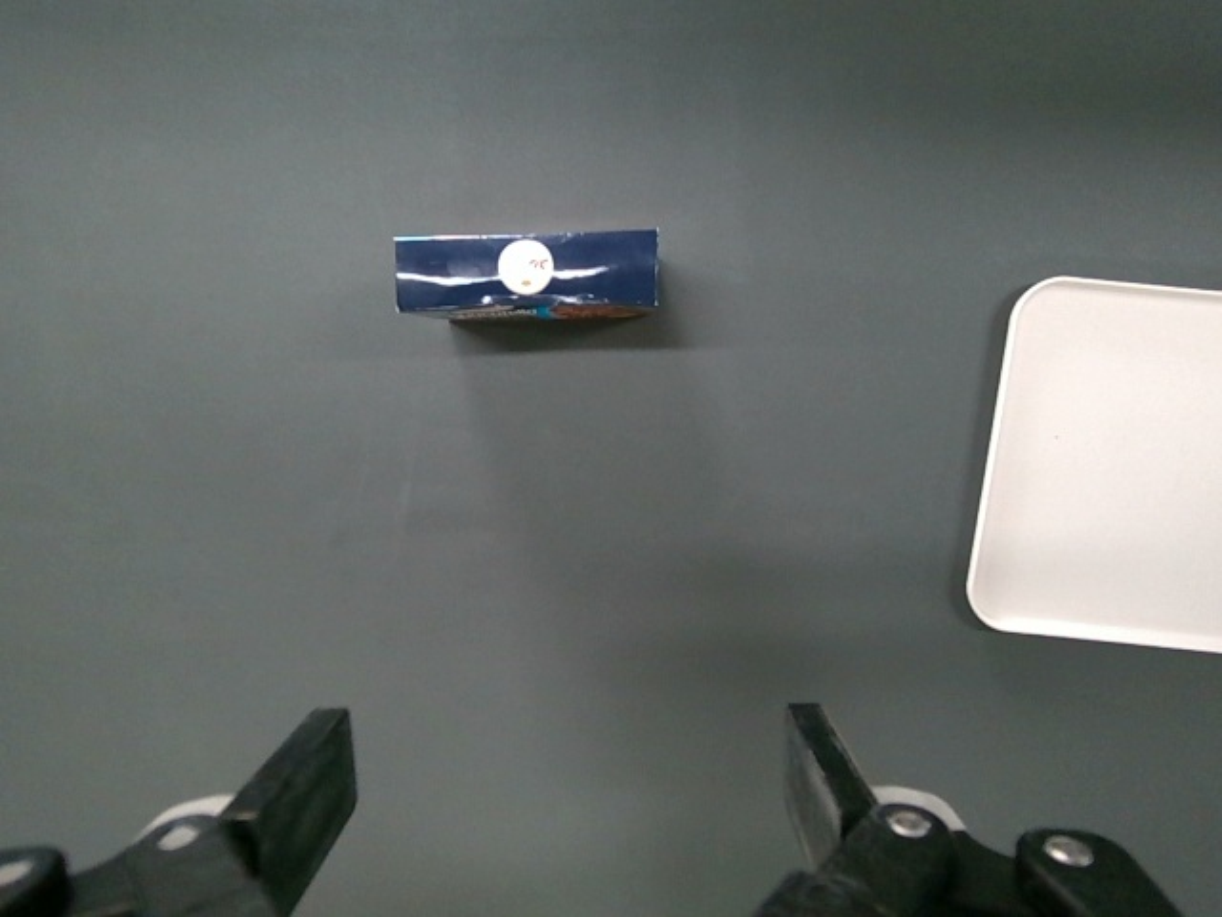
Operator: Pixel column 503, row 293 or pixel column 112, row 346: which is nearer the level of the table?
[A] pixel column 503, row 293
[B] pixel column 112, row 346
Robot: B
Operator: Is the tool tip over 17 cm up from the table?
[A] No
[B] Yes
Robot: B
